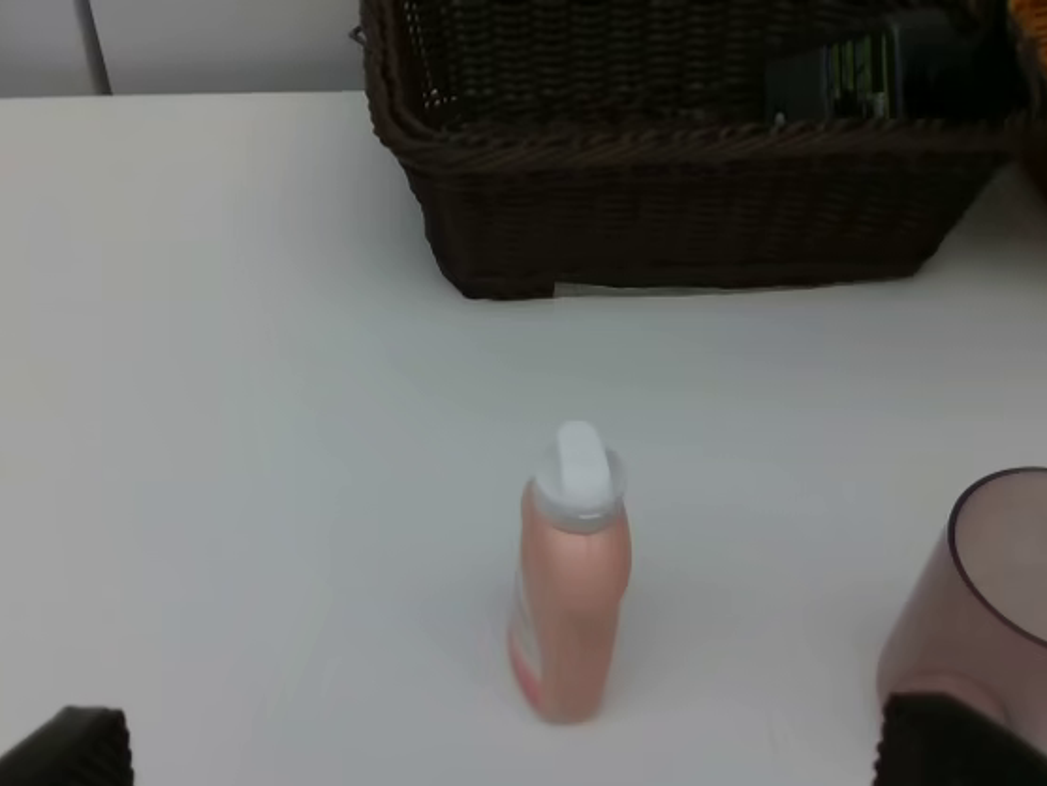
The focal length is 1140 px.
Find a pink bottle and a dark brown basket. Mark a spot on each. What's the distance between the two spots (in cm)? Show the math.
Pink bottle: pixel (572, 578), depth ≈ 34.0 cm
Dark brown basket: pixel (585, 141), depth ≈ 45.0 cm
Gap in the image plane ≈ 16.1 cm
Depth gap = 45.0 − 34.0 = 11.0 cm
Straight-line distance = √(gap in the image plane² + depth gap²) = √(16.1² + 11.0²) = 19.5 cm
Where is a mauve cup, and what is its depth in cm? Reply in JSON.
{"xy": [978, 634], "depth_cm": 33.4}
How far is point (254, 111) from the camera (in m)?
0.627
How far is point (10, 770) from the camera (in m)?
0.102
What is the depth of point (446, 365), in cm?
51.1
